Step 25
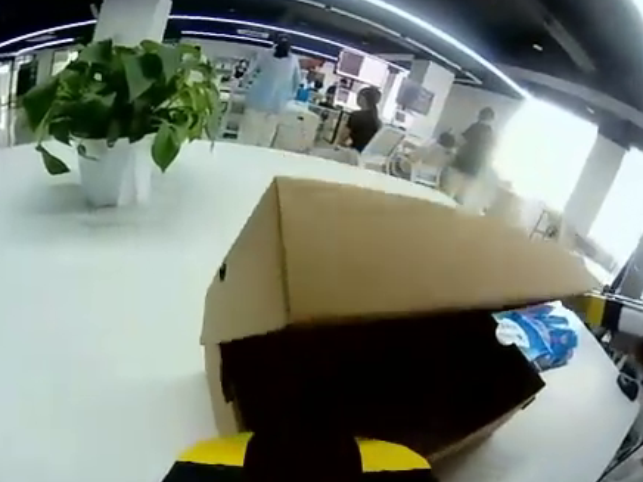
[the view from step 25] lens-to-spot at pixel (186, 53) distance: 37.6 cm
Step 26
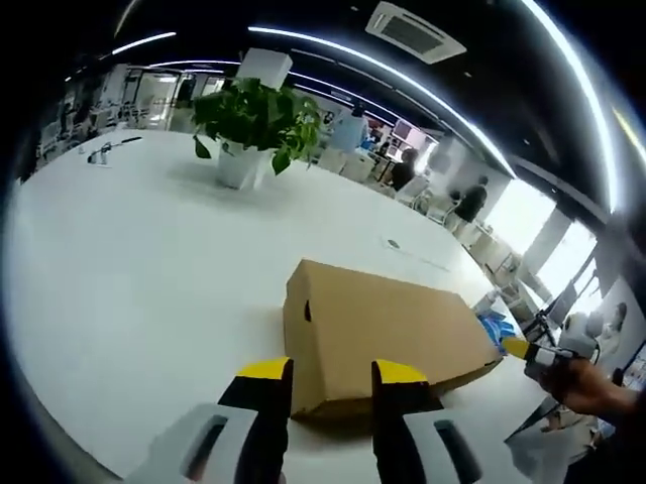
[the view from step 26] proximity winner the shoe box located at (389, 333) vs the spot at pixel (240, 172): the shoe box located at (389, 333)
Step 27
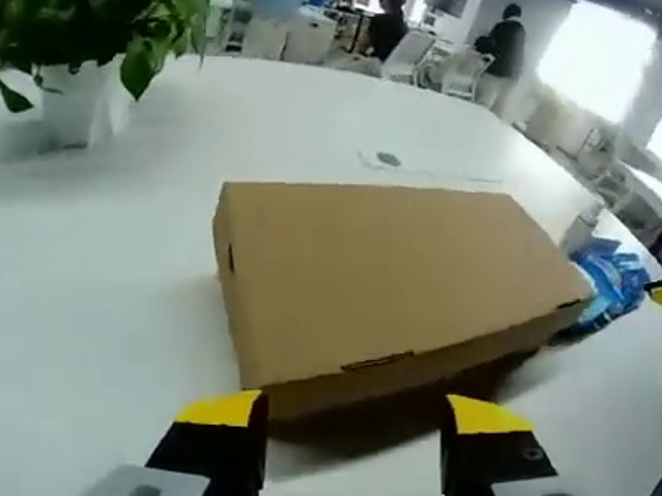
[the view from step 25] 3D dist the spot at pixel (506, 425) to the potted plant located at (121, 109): 64.6 cm
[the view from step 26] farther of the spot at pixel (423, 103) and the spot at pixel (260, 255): the spot at pixel (423, 103)
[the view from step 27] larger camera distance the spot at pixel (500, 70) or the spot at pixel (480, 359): the spot at pixel (500, 70)
